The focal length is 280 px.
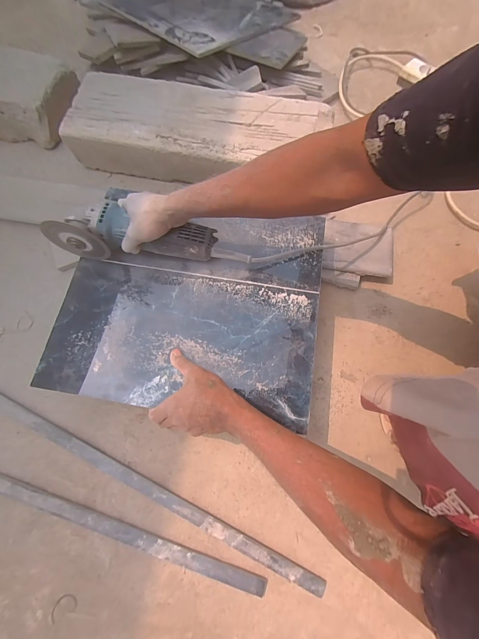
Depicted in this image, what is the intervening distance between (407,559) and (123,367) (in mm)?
413

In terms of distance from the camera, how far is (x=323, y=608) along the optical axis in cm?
45.3

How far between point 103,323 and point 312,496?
15.74 inches

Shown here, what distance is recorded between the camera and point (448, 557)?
19.9 cm

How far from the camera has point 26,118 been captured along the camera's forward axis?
2.222 feet

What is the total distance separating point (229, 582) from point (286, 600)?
0.096 metres

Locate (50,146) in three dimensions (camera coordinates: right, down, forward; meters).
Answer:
(-0.486, -0.443, 0.730)

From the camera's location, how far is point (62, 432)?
533 millimetres

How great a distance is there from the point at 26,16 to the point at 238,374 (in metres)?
1.379

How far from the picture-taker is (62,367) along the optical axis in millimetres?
458

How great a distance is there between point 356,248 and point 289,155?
1.129 ft

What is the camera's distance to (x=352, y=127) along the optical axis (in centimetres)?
28.5

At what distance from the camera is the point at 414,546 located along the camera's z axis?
234 mm

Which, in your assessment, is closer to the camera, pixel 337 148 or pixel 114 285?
pixel 337 148

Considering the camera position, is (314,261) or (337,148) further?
(314,261)

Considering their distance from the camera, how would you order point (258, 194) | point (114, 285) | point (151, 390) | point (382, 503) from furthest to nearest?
point (114, 285) → point (151, 390) → point (258, 194) → point (382, 503)

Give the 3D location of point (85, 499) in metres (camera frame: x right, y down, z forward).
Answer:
(-0.272, 0.318, 0.502)

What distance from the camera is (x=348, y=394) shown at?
1.817 ft

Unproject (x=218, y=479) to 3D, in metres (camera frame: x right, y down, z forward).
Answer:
(-0.037, 0.287, 0.510)

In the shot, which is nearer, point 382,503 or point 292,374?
point 382,503

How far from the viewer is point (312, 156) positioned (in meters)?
0.306

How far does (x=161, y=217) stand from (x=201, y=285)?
134mm

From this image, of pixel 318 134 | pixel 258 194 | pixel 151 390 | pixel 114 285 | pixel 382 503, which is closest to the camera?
pixel 382 503
